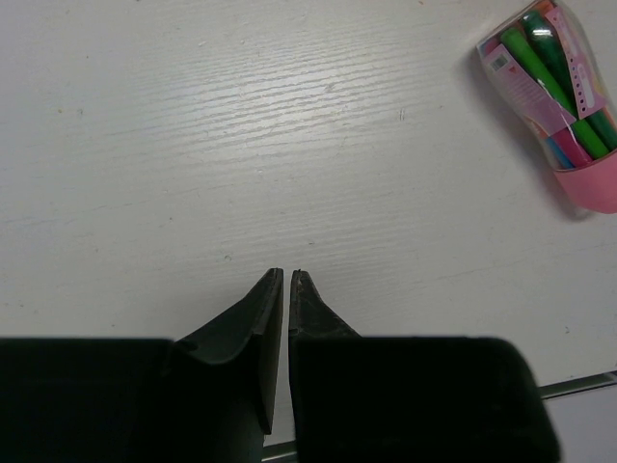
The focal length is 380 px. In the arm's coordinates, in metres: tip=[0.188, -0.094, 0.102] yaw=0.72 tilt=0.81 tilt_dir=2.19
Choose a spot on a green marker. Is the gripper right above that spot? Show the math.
Green marker: pixel (513, 39)
Going straight down, the gripper lands at: (278, 250)
Gap right in the image ≈ 0.125 m
Gap up in the image ≈ 0.117 m
Image right, in the arm's axes = (cos(yaw), sin(yaw)) = (cos(0.72), sin(0.72)) = (0.752, 0.659)
Image up, in the arm's axes = (-sin(yaw), cos(yaw)) = (-0.659, 0.752)
Move = gap right * image right + gap up * image up = 0.125 * (0.752, 0.659) + 0.117 * (-0.659, 0.752) = (0.017, 0.170) m
New position = tip + move = (0.188, -0.094) + (0.017, 0.170) = (0.205, 0.076) m
Distance to move = sqrt(0.017^2 + 0.170^2) = 0.171 m
Lined up (within 0.02 m)? 0.171 >= 0.02, so no
